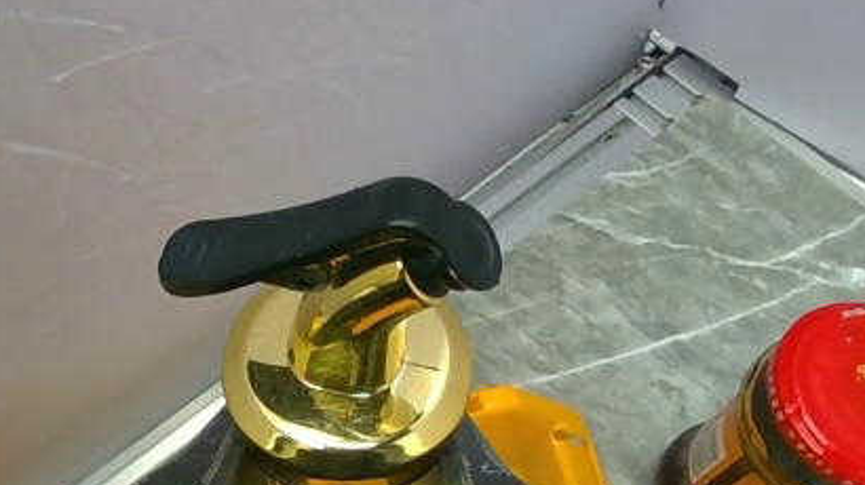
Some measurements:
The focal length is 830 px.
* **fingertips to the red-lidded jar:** 18 cm
